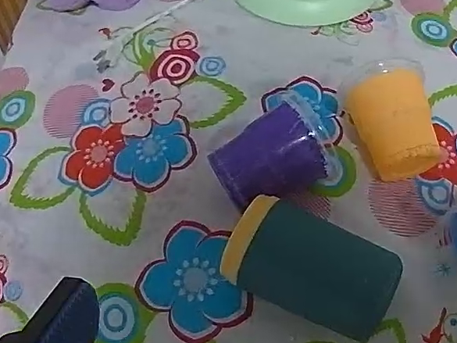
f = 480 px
Q: To give the orange cup @ <395, 122> more sideways clearance from the purple cup @ <270, 153>, which way should the orange cup @ <395, 122> be slid in the image, right or left?
A: Right.
Q: Listing the purple cup @ <270, 153> and the orange cup @ <395, 122> by position from left to right, someone accidentally reversed the order. Which ended up last, the purple cup @ <270, 153> or the orange cup @ <395, 122>?
A: The purple cup.
